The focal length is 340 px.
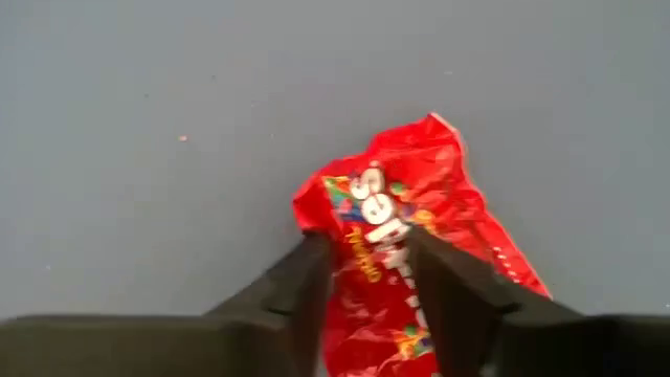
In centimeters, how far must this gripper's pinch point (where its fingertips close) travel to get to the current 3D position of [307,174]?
3.2

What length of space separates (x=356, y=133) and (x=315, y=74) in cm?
2.5

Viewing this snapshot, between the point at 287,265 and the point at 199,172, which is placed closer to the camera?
the point at 287,265

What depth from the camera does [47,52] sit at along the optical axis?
0.12 m

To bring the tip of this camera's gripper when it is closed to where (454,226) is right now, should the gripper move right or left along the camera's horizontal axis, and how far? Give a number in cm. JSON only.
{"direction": "right", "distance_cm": 2.5}

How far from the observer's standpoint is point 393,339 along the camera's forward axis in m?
0.10

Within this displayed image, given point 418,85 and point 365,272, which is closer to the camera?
point 365,272

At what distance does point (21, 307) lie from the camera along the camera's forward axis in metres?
0.10

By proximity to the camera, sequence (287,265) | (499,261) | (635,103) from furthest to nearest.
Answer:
(635,103) → (499,261) → (287,265)

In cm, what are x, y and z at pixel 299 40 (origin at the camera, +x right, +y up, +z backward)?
(-1.3, 5.3, -11.9)

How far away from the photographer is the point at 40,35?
4.57 inches

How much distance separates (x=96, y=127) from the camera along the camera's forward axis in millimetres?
113

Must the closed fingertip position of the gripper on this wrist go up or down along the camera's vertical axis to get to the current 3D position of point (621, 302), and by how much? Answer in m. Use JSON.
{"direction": "down", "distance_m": 0.018}

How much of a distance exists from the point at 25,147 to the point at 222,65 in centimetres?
7.0

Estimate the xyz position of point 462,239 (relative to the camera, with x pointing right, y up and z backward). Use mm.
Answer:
(37, -14, -100)

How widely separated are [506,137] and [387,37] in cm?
5.5

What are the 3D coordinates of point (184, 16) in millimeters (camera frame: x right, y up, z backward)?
(-54, 62, -119)

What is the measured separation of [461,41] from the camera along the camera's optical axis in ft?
0.40

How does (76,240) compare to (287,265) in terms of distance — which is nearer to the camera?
(287,265)

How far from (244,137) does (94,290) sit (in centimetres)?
6.8

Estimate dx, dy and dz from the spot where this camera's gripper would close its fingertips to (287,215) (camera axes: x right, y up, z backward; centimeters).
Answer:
(-2.7, 1.1, -0.2)

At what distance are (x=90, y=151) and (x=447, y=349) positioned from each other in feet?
0.41

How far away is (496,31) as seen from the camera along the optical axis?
0.12 m

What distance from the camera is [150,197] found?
111 mm

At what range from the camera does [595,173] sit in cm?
11.8

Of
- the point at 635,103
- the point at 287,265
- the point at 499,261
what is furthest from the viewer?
the point at 635,103

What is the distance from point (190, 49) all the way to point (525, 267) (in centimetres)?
13.1
